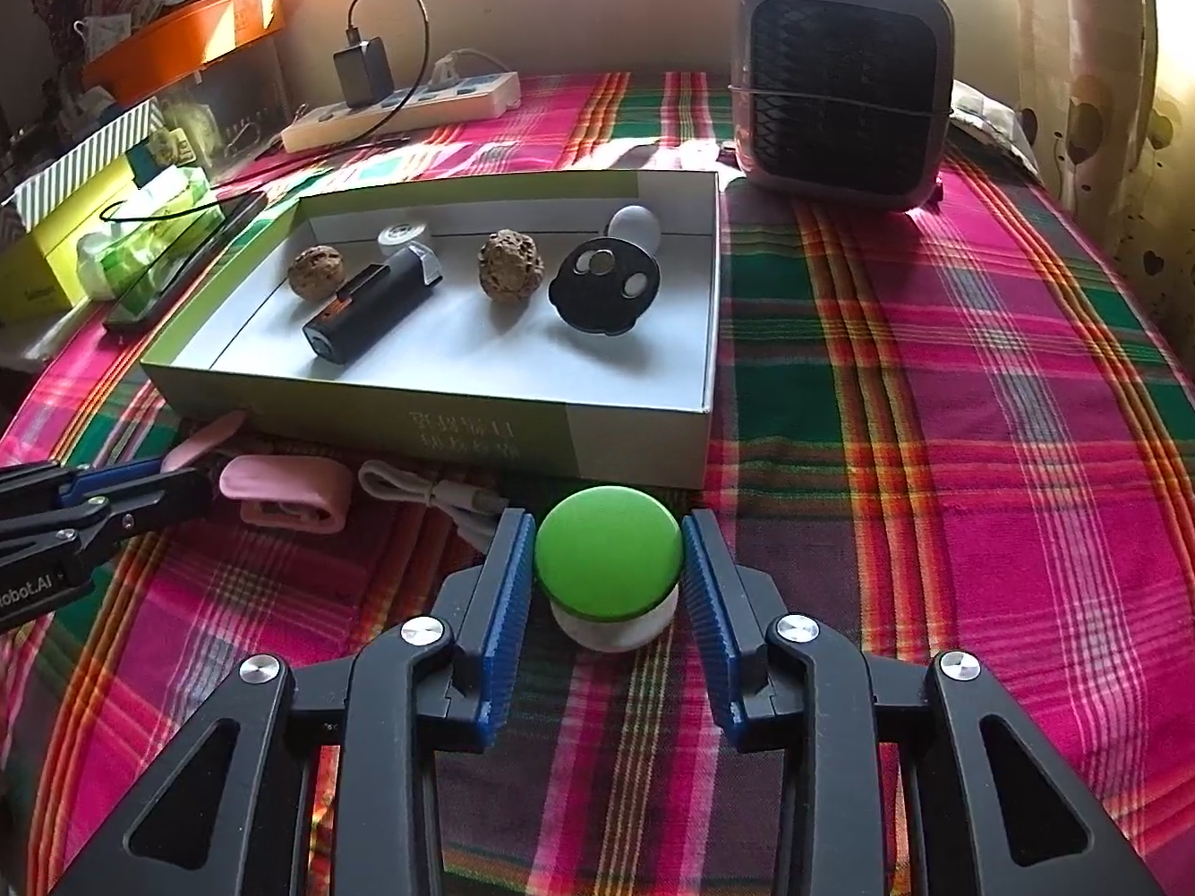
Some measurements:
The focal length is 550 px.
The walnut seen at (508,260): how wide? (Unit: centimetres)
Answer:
~2.6 centimeters
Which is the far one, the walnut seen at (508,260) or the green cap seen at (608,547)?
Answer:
the walnut
